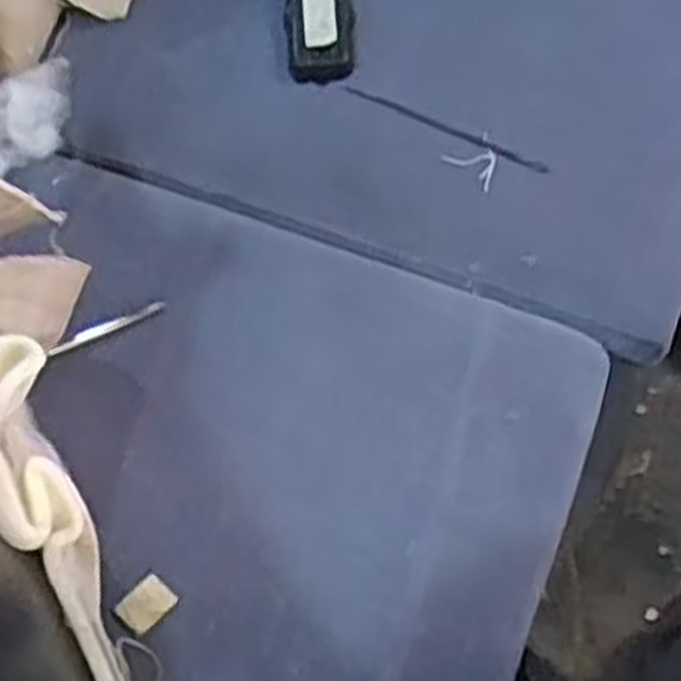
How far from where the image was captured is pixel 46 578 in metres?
0.641

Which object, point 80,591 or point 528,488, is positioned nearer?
point 80,591

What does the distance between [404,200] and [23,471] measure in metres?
0.338

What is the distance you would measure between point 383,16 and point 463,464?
544 mm

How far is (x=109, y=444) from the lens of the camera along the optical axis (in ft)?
2.444

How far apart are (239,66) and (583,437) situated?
0.396 m

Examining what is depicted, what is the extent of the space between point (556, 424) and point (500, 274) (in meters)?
0.118

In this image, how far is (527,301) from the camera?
0.778 meters

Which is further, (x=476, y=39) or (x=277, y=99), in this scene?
(x=476, y=39)

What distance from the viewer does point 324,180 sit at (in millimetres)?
810

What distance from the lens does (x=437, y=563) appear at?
716mm

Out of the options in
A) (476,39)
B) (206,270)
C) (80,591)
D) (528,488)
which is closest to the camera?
(80,591)

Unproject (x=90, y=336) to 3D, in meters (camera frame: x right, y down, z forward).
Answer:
(-0.182, -0.003, 0.778)

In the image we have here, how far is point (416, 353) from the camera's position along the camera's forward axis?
30.34 inches

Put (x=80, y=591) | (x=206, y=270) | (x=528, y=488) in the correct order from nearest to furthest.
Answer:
1. (x=80, y=591)
2. (x=528, y=488)
3. (x=206, y=270)

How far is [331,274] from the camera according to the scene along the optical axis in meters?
0.801

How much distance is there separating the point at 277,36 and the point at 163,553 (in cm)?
42.0

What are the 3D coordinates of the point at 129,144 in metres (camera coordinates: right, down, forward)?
(-0.164, -0.152, 0.835)

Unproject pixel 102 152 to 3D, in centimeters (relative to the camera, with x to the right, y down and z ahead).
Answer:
(-18.6, -14.7, 83.5)

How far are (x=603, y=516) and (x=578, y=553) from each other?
0.216ft

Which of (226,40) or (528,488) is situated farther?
(226,40)

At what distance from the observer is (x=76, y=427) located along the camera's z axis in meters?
0.747

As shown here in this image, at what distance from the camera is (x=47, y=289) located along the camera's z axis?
0.704m
